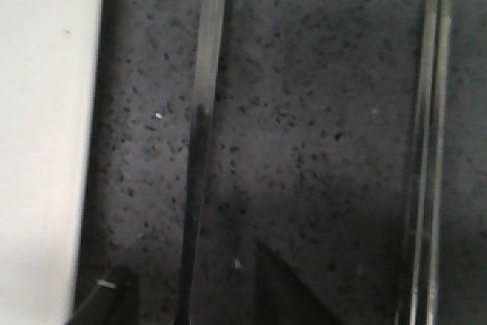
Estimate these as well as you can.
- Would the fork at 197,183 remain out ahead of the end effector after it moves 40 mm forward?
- Yes
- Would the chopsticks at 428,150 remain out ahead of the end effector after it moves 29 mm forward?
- Yes
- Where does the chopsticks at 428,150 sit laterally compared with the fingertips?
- Right: 7.3 cm
